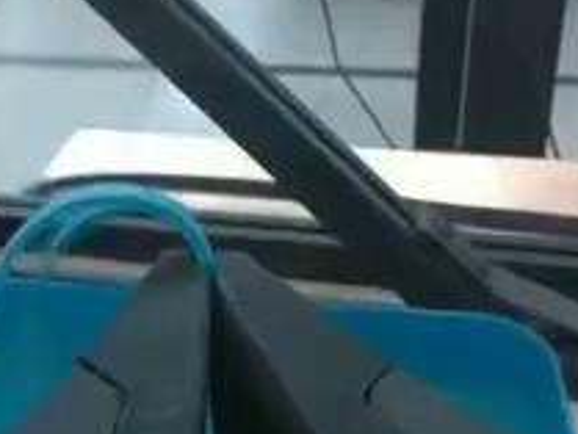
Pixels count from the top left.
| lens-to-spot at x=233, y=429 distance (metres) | 0.090 |
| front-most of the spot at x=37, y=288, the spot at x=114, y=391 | spot at x=114, y=391 |
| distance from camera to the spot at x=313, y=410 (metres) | 0.070 |
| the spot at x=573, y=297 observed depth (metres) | 0.376 |
